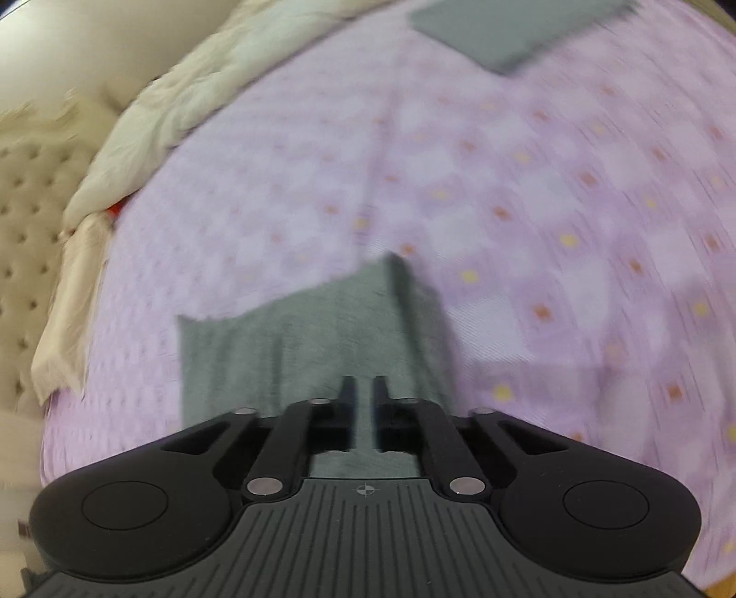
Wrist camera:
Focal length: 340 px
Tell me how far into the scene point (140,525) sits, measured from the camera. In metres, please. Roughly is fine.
Close to 0.04 m.
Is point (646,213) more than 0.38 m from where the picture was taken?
Nope.
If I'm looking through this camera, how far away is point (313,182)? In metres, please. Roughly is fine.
Its depth is about 0.35 m.
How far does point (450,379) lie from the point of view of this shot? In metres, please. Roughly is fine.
Close to 0.21 m.
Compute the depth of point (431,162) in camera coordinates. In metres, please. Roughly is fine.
It's roughly 0.27 m from the lens.
